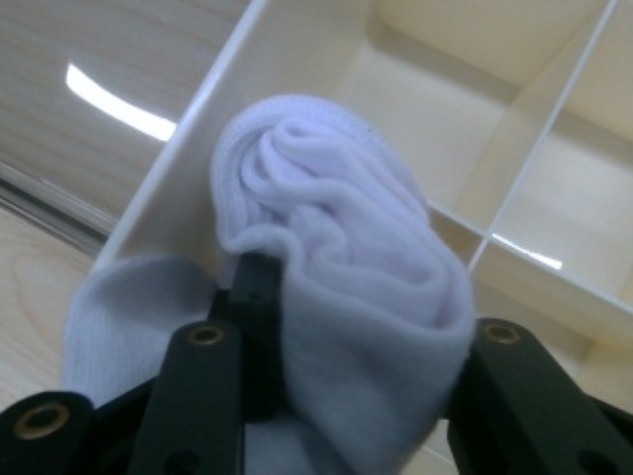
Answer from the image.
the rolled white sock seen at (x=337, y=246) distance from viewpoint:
0.08 m.
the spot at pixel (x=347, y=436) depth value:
0.08 m.
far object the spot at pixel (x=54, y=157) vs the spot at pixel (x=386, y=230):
The spot at pixel (x=54, y=157).
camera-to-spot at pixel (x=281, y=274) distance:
0.08 m.
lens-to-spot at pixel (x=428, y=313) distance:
0.08 m.
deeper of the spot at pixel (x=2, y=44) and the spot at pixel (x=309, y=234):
The spot at pixel (x=2, y=44).
